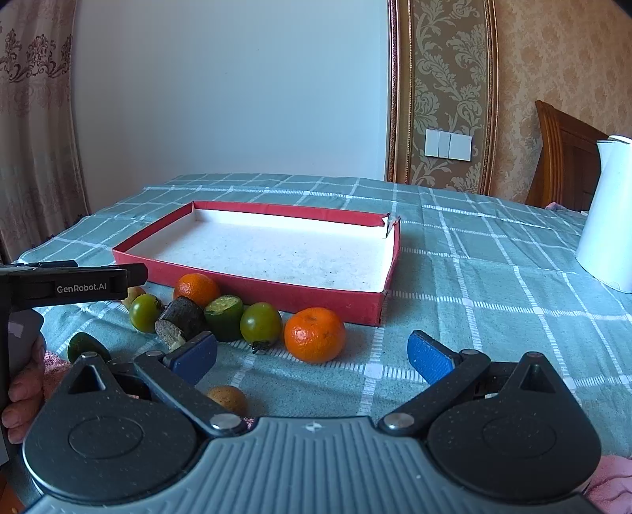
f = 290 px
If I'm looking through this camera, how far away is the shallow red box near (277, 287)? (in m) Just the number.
0.246
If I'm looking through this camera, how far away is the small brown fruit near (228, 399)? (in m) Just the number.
0.157
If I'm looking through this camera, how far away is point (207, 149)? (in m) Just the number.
0.929
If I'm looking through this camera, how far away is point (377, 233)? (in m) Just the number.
0.397
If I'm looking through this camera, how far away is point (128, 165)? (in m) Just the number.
0.940
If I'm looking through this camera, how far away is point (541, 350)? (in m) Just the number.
0.201
